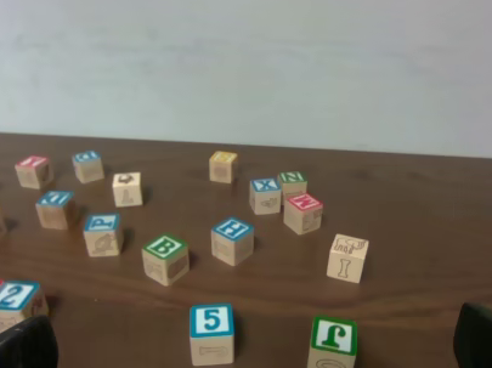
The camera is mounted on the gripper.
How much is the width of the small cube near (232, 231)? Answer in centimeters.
3.9 cm
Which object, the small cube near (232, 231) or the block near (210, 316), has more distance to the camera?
The small cube
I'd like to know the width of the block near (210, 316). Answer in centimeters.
2.9 cm
